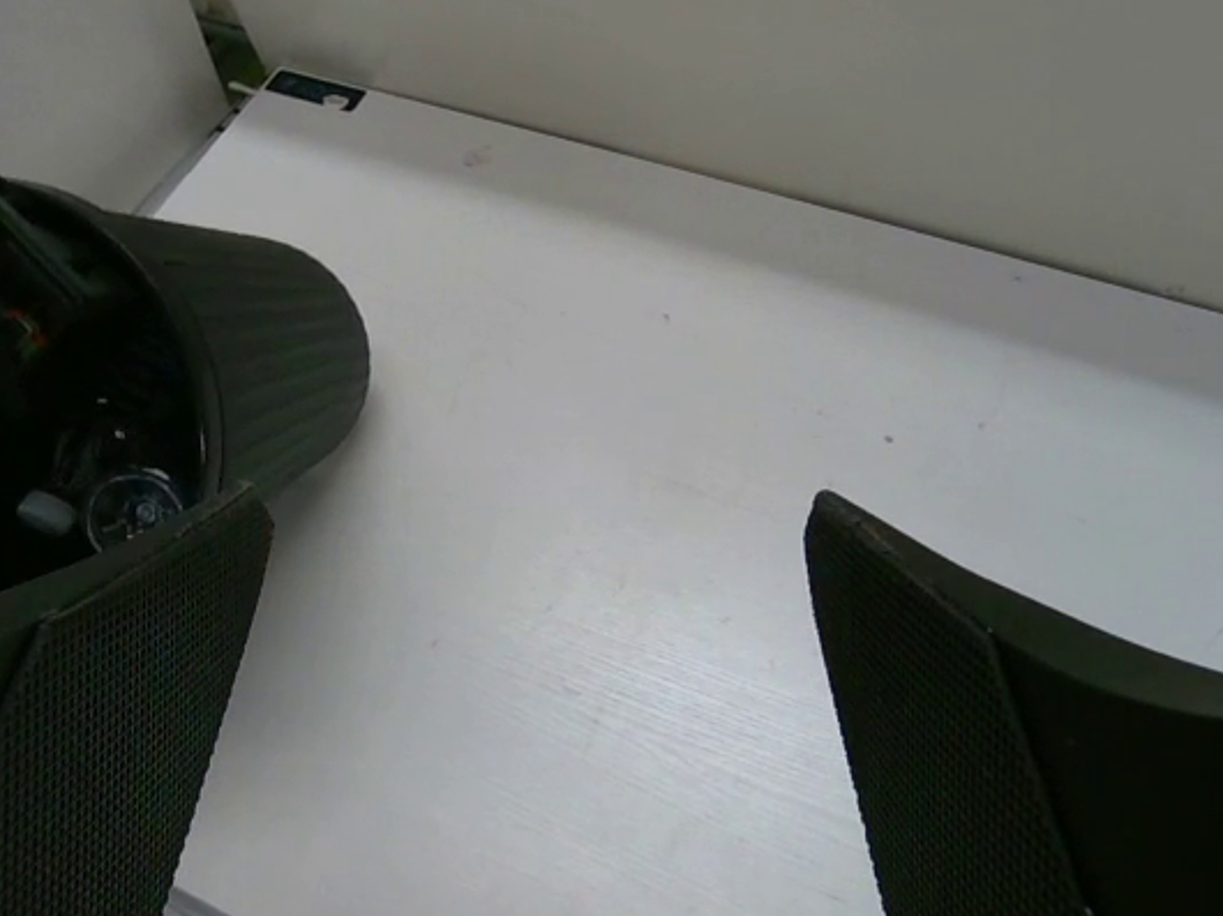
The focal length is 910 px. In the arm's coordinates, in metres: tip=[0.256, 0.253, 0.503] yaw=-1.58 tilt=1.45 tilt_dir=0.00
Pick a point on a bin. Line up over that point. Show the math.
Bin: pixel (273, 335)
Where the gripper would land: (620, 855)
Error right in the picture ≈ -0.184 m
Error up in the picture ≈ 0.239 m
Picture right, in the arm's axes = (cos(yaw), sin(yaw)) = (cos(-1.58), sin(-1.58)) = (-0.009, -1.000)
Picture up, in the arm's axes = (-sin(yaw), cos(yaw)) = (1.000, -0.009)
Move = error right × picture right + error up × picture up = -0.184 × (-0.009, -1.000) + 0.239 × (1.000, -0.009) = (0.241, 0.182) m
New position = tip + move = (0.256, 0.253) + (0.241, 0.182) = (0.497, 0.435) m
Length of the move = √(0.241² + 0.182²) = 0.302 m
Lined up before moving (within 0.02 m)? 0.302 ≥ 0.02, so no
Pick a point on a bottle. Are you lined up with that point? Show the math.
Bottle: pixel (128, 511)
Where the gripper would land: (620, 855)
Error right in the picture ≈ -0.239 m
Error up in the picture ≈ 0.132 m
Picture right, in the arm's axes = (cos(yaw), sin(yaw)) = (cos(-1.58), sin(-1.58)) = (-0.009, -1.000)
Picture up, in the arm's axes = (-sin(yaw), cos(yaw)) = (1.000, -0.009)
Move = error right × picture right + error up × picture up = -0.239 × (-0.009, -1.000) + 0.132 × (1.000, -0.009) = (0.134, 0.238) m
New position = tip + move = (0.256, 0.253) + (0.134, 0.238) = (0.390, 0.491) m
Length of the move = √(0.134² + 0.238²) = 0.273 m
Lined up (within 0.02 m)? 0.273 ≥ 0.02, so no
